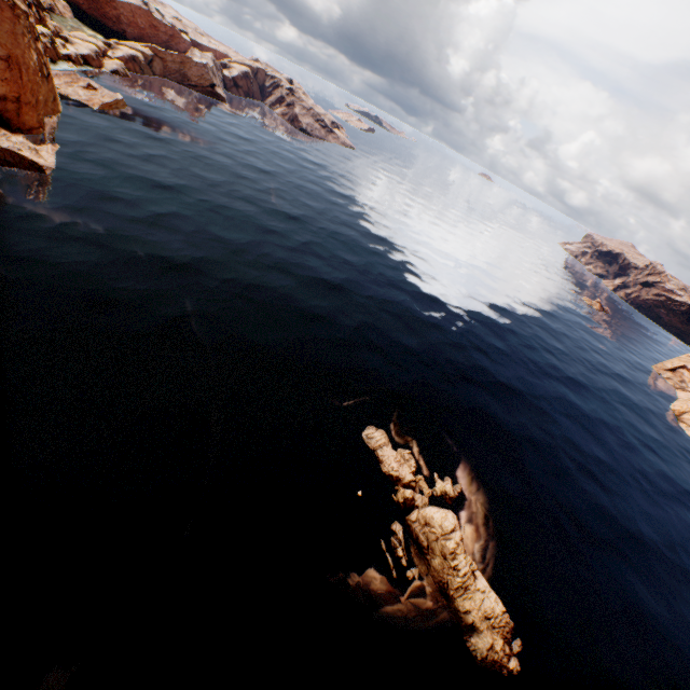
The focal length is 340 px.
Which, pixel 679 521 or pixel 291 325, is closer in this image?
pixel 291 325

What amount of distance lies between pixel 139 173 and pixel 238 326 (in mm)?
32918

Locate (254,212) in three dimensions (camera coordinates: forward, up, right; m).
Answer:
(55.12, 21.10, -14.38)

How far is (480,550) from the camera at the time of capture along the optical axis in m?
26.6

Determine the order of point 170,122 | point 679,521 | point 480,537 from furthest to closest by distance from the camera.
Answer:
point 170,122 → point 679,521 → point 480,537

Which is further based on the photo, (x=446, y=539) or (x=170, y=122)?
(x=170, y=122)

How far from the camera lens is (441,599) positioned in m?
22.7

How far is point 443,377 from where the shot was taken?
42.3 m

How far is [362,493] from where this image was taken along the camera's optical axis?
26094 mm

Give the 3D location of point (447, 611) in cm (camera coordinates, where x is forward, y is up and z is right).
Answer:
(2228, -1723, 665)

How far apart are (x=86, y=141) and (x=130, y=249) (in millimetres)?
27799

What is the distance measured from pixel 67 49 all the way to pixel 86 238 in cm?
7169

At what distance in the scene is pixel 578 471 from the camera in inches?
1554

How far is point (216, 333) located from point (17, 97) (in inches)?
1618

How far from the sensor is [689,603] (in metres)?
31.5

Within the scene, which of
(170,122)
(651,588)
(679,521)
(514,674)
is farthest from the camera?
(170,122)

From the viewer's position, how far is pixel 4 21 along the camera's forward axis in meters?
38.8

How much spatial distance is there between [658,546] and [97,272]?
202 feet

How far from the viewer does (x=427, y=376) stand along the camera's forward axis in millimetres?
41062

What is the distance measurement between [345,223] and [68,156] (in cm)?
4332

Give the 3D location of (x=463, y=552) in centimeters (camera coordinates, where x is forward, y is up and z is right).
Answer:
(2361, -1420, 808)

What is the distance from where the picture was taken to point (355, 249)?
200 feet
